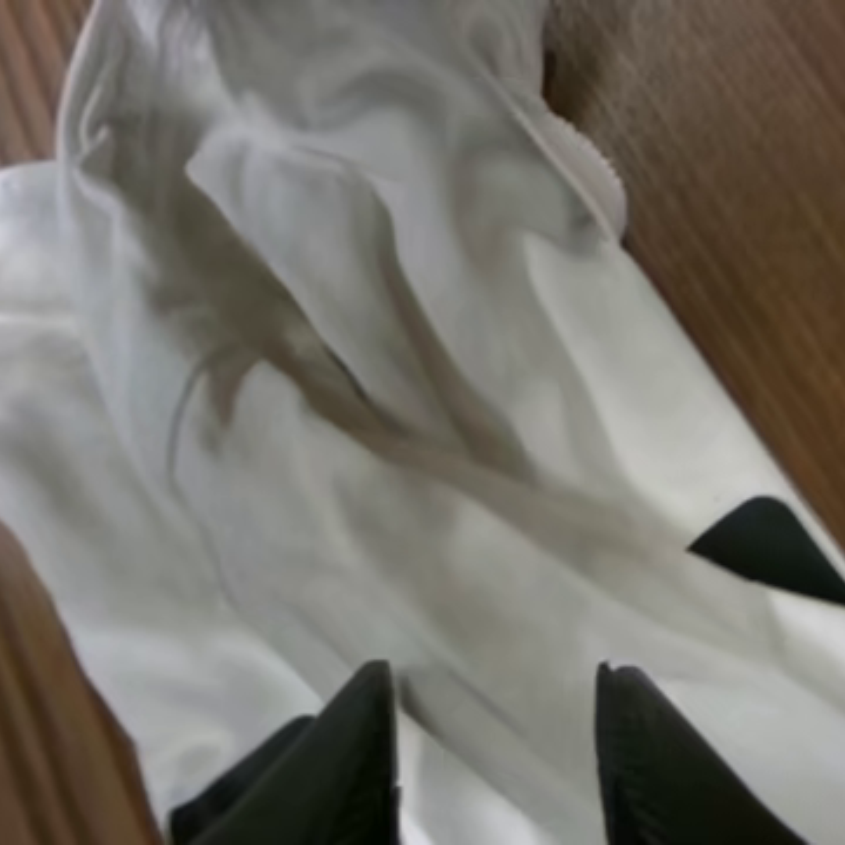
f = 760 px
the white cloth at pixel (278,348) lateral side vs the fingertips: left
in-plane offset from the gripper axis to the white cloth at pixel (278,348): 1.8 in to the left and 0.9 in up
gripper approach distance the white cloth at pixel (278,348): 2.6 in
